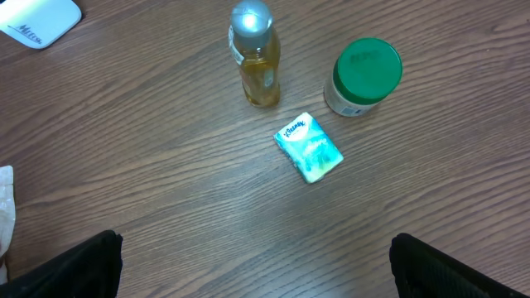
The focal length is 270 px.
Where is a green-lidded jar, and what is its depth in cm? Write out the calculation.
Position in the image: (363, 74)
Edge pixels: (340, 56), (383, 98)
Size in the image = √((383 − 340)² + (98 − 56)²) = 60 px
Physical size ≈ 6.0 cm
Depth = focal length × physical size / size in the image = 270 × 6.0 / 60 = 27.0 cm
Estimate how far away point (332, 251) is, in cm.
33.3
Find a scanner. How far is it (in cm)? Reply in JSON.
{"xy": [37, 19], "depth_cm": 34.6}
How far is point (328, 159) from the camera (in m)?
0.319
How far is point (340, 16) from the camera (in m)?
0.366
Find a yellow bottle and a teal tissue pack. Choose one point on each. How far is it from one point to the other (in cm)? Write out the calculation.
Yellow bottle: at (254, 57), depth ≈ 22.7 cm
Teal tissue pack: at (309, 148), depth ≈ 32.0 cm
Difference across the image ≈ 9.9 cm
Depth difference = 32.0 − 22.7 = 9.3 cm
Straight-line distance = √(difference across the image² + depth difference²) = √(9.9² + 9.3²) = 13.6 cm
